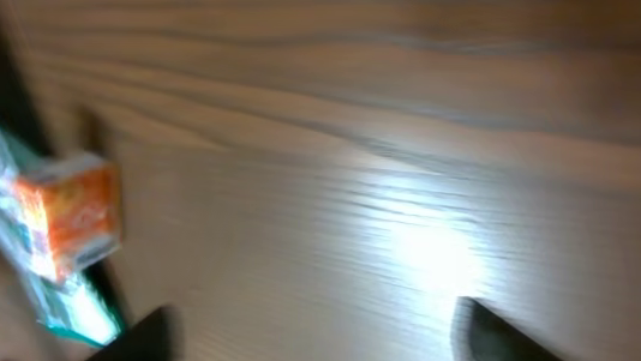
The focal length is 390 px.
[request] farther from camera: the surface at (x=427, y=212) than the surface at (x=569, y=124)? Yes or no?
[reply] Yes.
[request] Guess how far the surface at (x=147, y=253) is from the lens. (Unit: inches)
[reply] I'd estimate 11.0 inches.
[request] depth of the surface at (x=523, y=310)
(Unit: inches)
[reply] Maybe 6.5 inches.
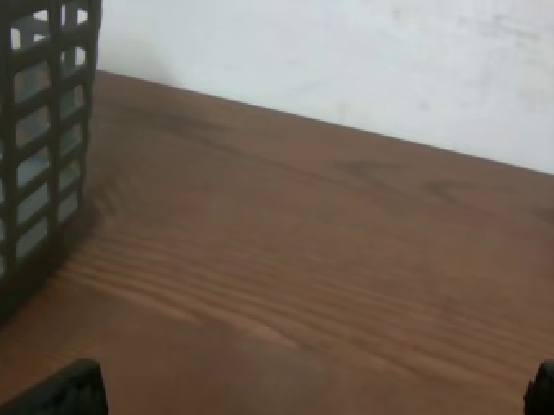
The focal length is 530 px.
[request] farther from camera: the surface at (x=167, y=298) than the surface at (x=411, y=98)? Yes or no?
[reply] No.
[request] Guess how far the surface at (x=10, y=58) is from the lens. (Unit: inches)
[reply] I'd estimate 9.2 inches.
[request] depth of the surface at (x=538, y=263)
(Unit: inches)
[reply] Maybe 16.9 inches.
